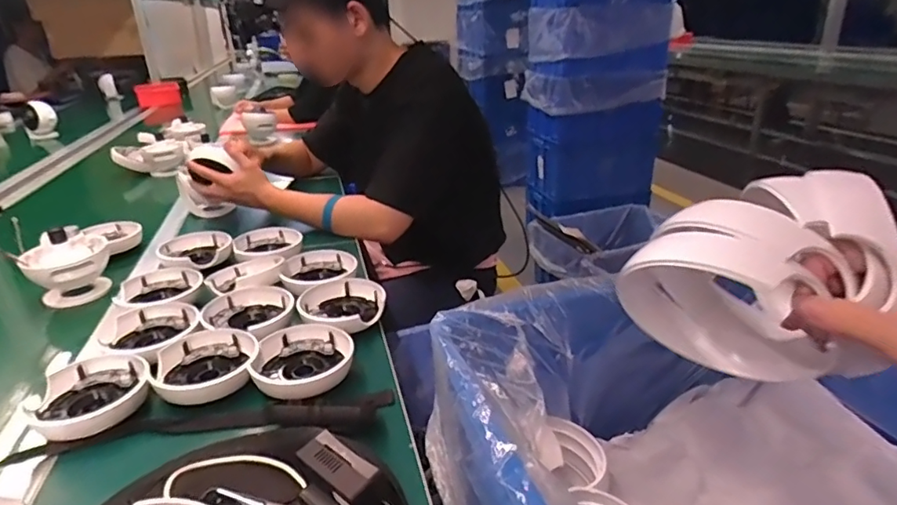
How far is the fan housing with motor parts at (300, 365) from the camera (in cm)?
62.7
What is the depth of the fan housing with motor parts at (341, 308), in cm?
73.0
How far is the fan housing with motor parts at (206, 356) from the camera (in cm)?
62.8
